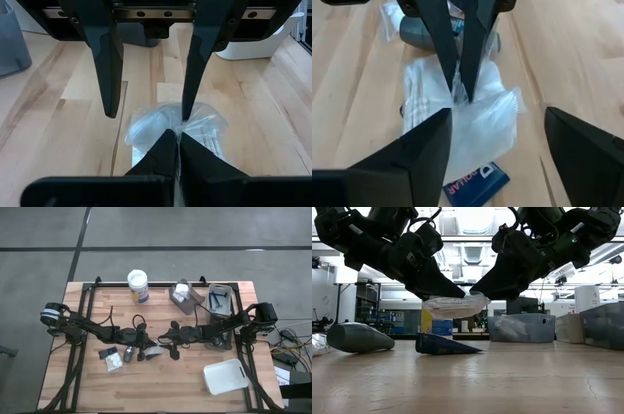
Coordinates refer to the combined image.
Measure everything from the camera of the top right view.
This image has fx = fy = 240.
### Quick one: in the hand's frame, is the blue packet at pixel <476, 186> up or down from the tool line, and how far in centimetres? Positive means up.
-8.1

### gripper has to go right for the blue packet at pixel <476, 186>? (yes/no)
no

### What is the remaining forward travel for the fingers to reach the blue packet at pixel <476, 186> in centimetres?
4.3

